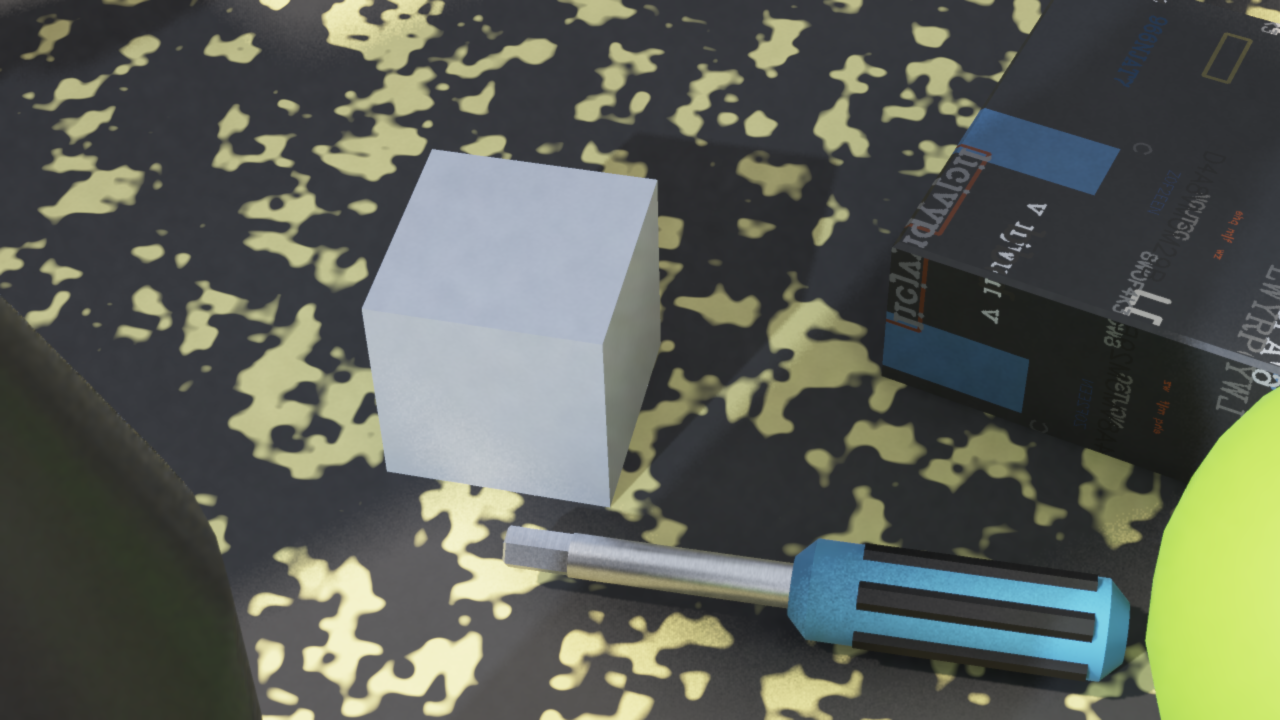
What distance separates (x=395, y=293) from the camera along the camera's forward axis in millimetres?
338

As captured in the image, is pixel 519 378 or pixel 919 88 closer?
pixel 519 378

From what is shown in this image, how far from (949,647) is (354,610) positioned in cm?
9.0

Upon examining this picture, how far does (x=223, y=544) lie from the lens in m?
0.353

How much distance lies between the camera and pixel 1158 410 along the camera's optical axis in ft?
1.143

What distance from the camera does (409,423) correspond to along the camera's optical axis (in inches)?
13.88

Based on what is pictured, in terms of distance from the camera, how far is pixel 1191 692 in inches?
10.94

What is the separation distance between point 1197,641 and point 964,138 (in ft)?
0.385

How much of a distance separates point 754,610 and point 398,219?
107 mm

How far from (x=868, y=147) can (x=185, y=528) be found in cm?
26.3

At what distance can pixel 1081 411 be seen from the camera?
14.04 inches

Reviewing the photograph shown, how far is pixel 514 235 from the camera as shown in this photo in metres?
0.346

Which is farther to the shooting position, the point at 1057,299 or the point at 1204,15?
the point at 1204,15

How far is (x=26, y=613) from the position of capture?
0.480 feet

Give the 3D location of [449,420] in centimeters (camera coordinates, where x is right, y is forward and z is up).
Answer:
(-2.9, 35.0, -0.9)

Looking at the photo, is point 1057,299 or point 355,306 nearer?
point 1057,299

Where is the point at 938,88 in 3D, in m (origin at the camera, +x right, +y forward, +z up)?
(0.056, 0.426, 0.051)
